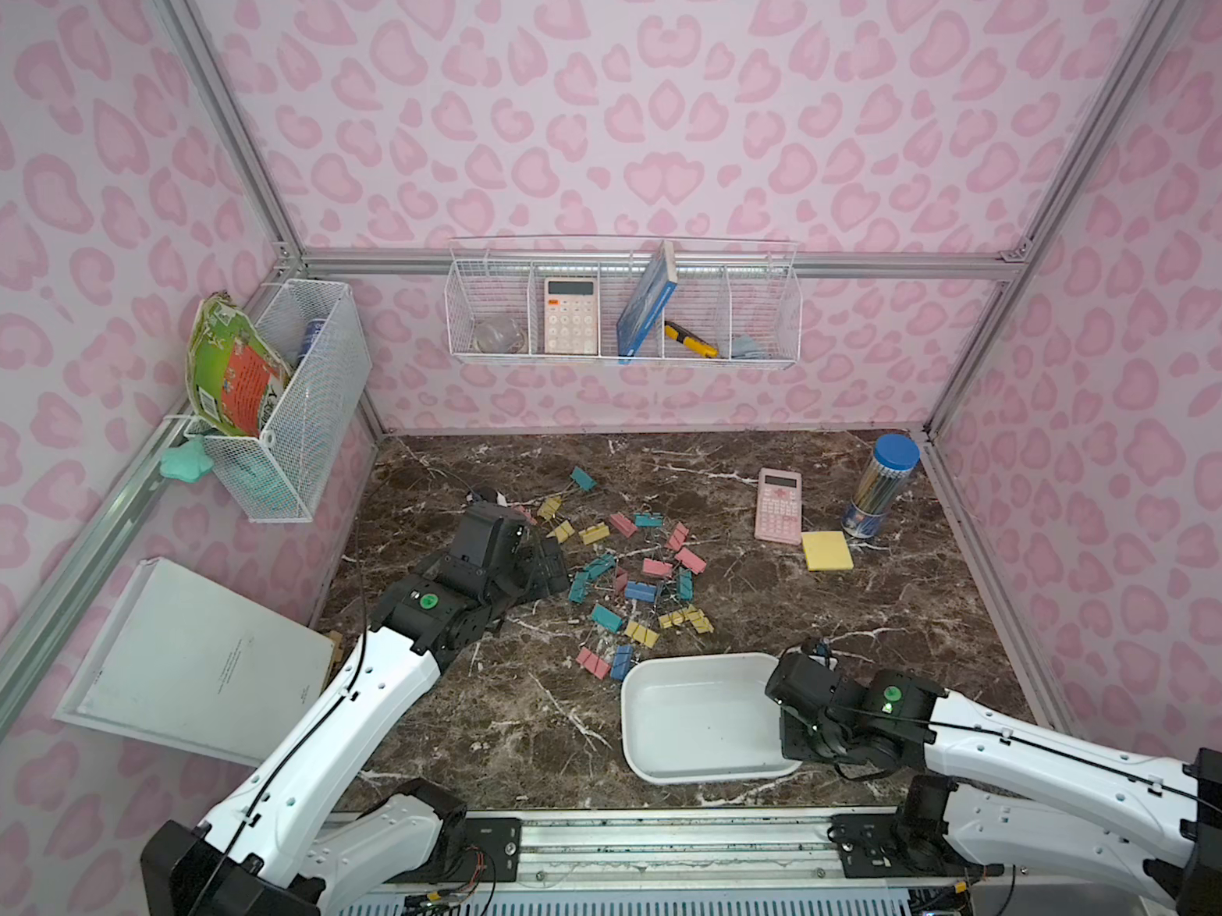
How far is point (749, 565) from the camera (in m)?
1.023
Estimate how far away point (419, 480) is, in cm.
115.9
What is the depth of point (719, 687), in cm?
86.8
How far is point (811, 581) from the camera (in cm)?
100.1
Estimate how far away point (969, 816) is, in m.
0.617
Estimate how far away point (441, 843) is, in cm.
64.8
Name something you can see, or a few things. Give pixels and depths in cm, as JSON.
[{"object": "yellow binder clip cluster", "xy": [695, 616], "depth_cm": 91.5}, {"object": "pink calculator", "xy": [778, 507], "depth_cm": 108.1}, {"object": "pencil jar blue lid", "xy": [896, 456], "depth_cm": 91.2}, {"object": "yellow sticky note pad", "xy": [823, 552], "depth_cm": 103.6}]
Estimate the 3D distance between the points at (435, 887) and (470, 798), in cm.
10.3
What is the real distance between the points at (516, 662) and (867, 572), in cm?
61.0
